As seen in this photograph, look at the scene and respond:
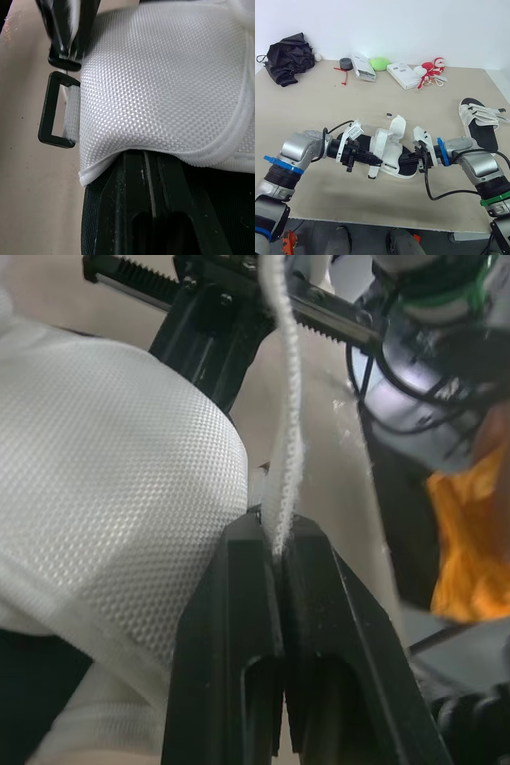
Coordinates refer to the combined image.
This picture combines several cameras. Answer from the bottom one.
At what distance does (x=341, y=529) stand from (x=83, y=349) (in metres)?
0.180

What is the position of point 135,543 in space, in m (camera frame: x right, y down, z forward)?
(-0.023, 0.006, 0.078)

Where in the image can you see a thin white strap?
(287, 414)

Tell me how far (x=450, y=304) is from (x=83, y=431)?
0.749 ft

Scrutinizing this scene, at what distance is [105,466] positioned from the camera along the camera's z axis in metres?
0.084

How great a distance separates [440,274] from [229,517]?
20.3 cm

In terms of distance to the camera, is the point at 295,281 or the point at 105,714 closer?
the point at 105,714

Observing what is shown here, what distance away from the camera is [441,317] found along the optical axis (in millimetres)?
245

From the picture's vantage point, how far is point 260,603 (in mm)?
62

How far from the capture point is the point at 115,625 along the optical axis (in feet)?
0.232

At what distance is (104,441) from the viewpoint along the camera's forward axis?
88mm

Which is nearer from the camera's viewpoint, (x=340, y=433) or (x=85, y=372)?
(x=85, y=372)

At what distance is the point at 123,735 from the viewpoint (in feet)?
0.248

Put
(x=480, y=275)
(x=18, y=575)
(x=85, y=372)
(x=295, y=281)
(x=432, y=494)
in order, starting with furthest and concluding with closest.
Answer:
(x=432, y=494) > (x=480, y=275) > (x=295, y=281) > (x=85, y=372) > (x=18, y=575)

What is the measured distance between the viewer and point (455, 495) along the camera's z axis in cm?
96.3

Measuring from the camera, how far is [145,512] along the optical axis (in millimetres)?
83

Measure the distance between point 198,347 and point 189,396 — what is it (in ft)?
0.137

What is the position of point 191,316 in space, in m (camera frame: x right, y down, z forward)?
(-0.023, -0.069, 0.147)
